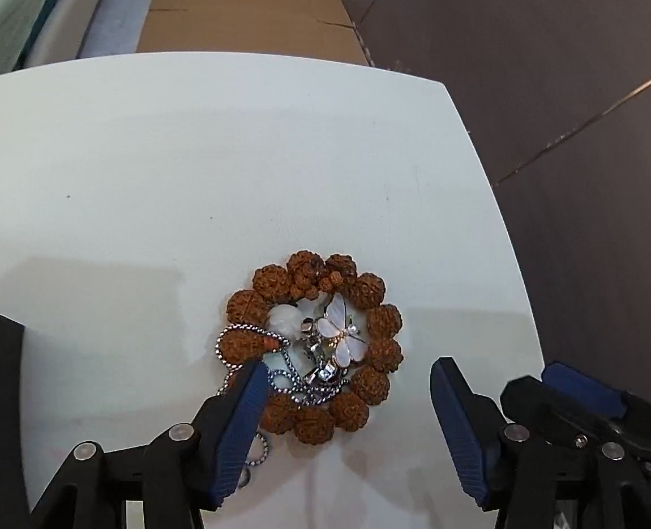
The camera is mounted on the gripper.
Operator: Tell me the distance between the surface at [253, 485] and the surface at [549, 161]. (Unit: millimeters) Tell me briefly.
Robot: roughly 619 millimetres
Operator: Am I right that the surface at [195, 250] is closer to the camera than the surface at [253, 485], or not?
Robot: no
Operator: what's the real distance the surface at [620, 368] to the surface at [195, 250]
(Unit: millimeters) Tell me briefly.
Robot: roughly 609 millimetres
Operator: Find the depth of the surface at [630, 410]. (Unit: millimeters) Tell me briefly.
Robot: Somewhere near 121 millimetres.
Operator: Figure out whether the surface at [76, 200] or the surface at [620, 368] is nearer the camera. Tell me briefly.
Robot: The surface at [76, 200], it seems.
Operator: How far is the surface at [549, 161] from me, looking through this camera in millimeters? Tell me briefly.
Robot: The depth is 492 millimetres.
